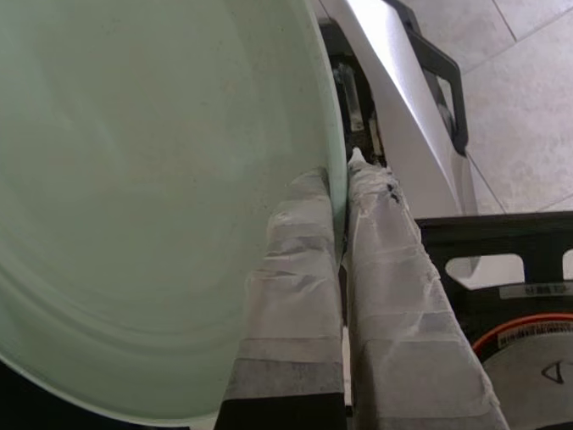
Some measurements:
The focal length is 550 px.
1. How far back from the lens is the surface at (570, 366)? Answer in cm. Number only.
23.1
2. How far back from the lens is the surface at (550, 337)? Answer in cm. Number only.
24.2
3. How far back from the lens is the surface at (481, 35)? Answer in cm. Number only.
99.1
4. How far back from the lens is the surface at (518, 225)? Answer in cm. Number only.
26.4
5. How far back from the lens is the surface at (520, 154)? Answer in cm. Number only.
107.7
